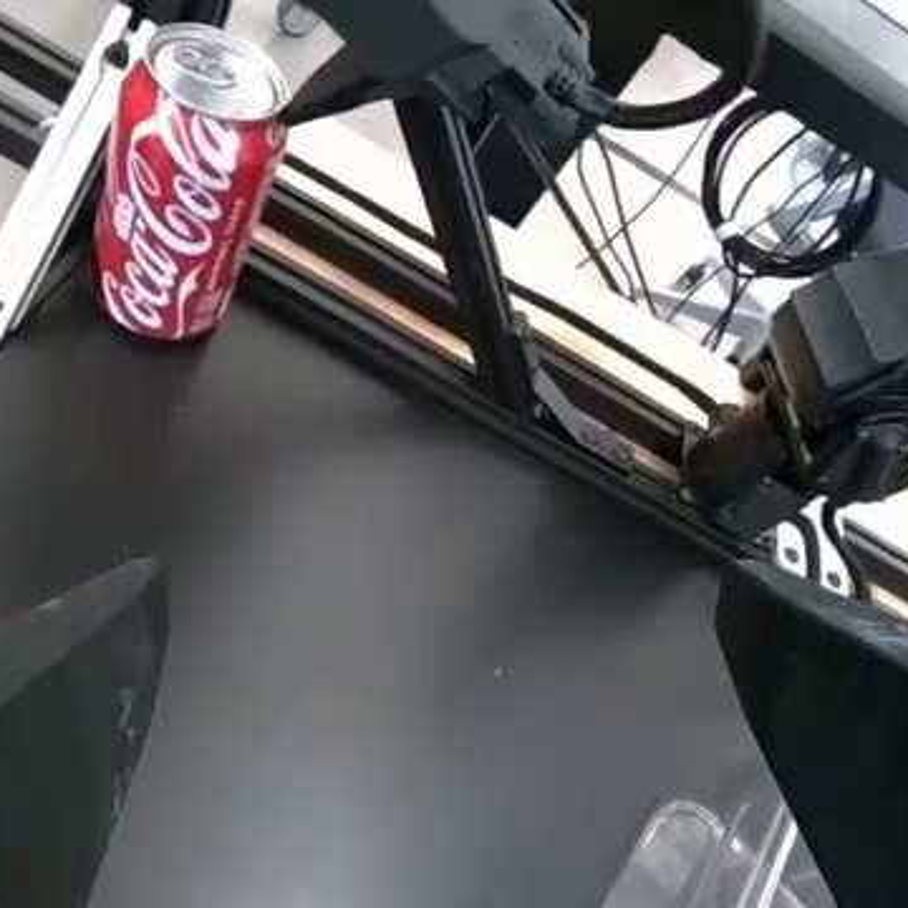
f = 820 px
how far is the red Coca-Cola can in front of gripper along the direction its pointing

Around 0.220 meters.

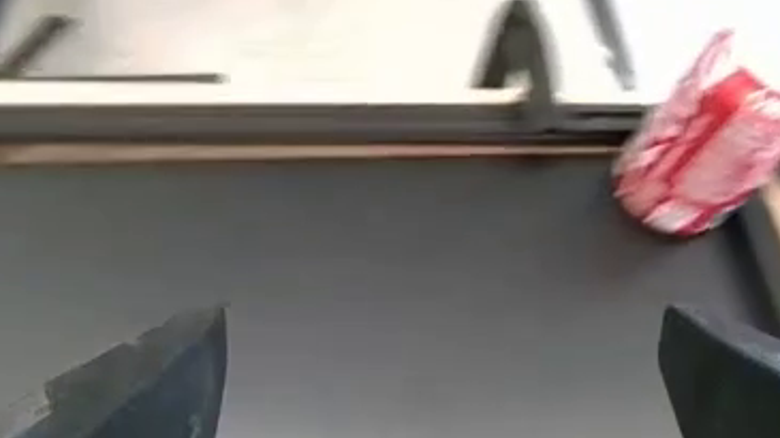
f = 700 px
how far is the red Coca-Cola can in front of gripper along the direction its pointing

Around 0.229 meters.

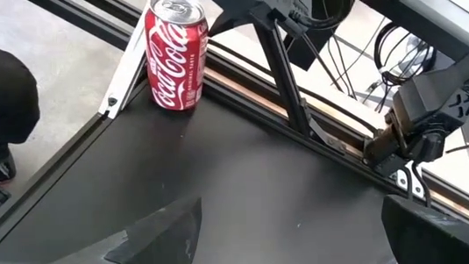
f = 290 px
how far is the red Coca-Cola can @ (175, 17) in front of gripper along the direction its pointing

Around 0.216 meters.

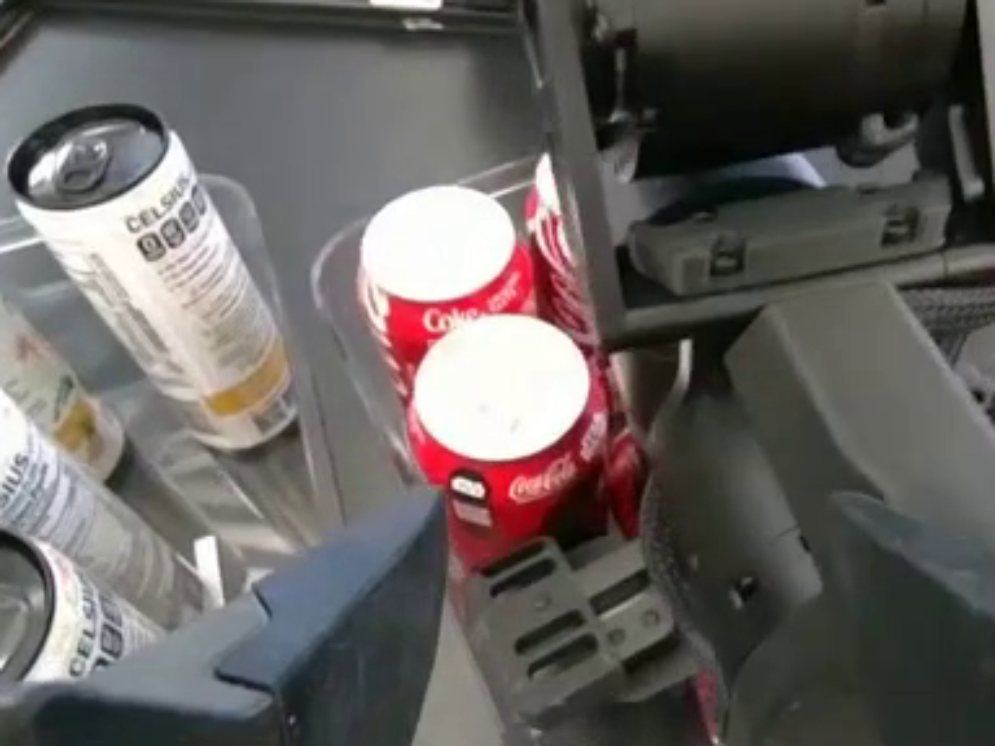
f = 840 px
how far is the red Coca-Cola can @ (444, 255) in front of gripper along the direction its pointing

Around 0.244 meters.

